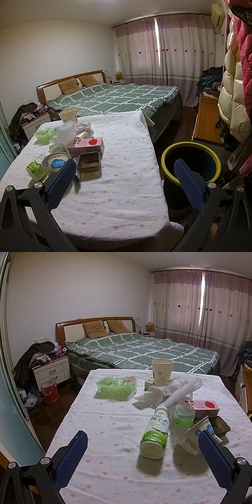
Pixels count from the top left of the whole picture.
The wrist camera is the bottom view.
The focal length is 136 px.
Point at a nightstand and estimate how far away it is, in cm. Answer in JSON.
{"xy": [52, 371], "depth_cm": 162.8}
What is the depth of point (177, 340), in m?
3.156
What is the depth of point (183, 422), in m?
0.300
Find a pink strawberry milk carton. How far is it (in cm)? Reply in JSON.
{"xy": [204, 407], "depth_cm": 37.1}
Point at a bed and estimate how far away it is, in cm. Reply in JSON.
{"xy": [142, 351], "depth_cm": 171.7}
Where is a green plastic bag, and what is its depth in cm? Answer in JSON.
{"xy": [118, 387], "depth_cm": 47.8}
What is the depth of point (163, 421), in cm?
30.0
